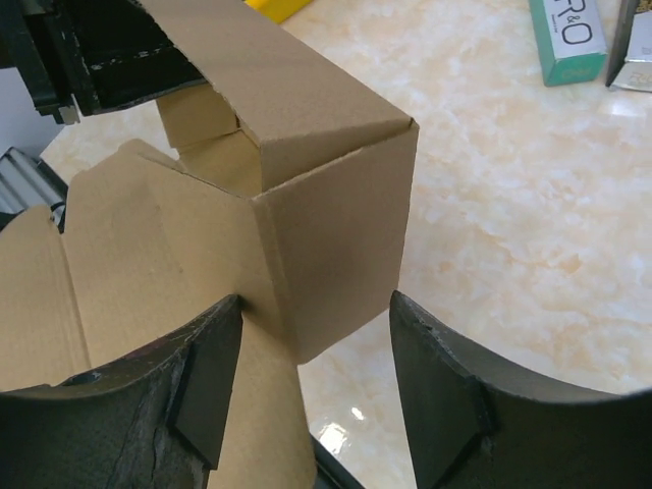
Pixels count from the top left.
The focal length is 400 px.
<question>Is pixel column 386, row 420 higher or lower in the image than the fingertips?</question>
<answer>Lower.</answer>
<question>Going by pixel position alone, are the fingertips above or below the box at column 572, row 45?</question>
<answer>Below.</answer>
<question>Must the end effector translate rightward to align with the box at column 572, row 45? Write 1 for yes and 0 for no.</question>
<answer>1</answer>
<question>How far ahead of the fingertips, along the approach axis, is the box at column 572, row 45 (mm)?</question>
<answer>321 mm.</answer>
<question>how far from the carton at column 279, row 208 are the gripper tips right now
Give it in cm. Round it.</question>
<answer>approx 6 cm</answer>
